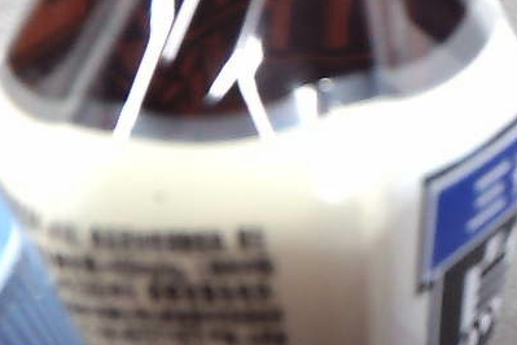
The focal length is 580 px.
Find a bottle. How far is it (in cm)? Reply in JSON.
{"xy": [253, 125], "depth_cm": 5.4}
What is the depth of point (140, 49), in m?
0.059
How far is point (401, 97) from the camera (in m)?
0.060
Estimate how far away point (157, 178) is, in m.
0.052
